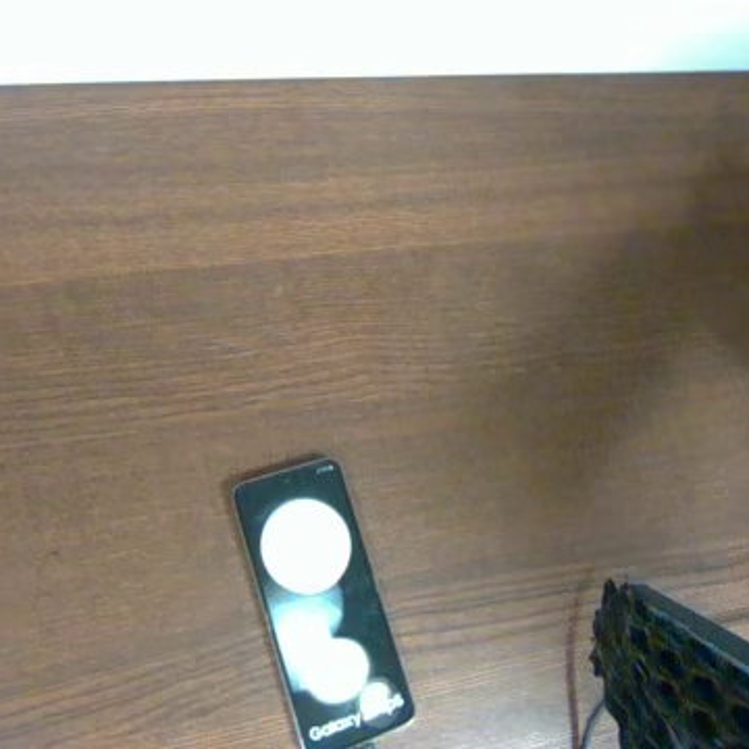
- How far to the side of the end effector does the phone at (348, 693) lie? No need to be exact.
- right: 0.03 m
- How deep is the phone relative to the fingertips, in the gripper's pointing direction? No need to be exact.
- 0.21 m
